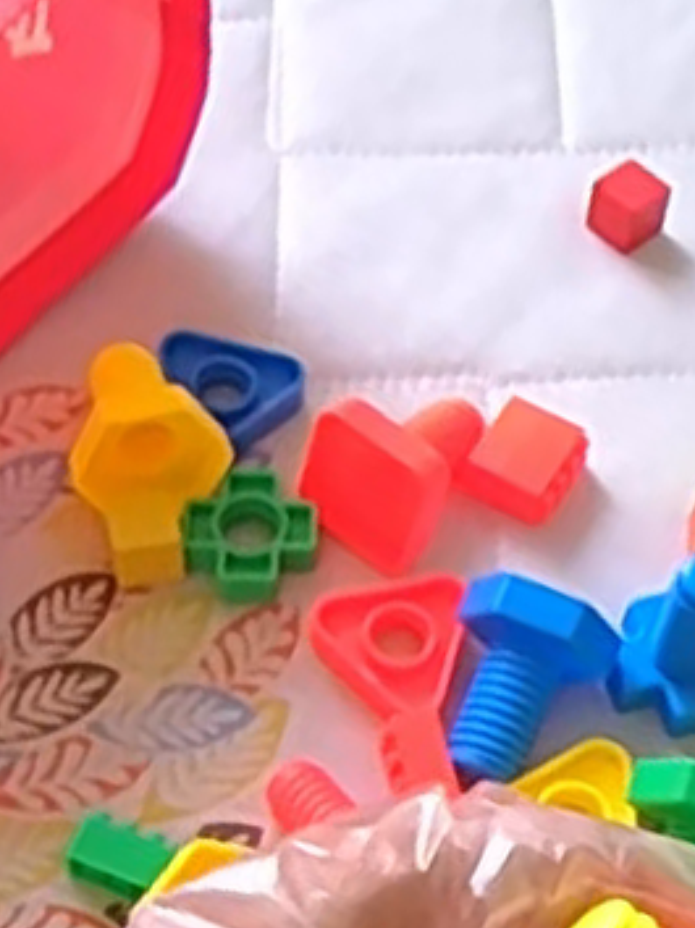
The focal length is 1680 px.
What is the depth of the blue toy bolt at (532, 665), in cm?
47.5
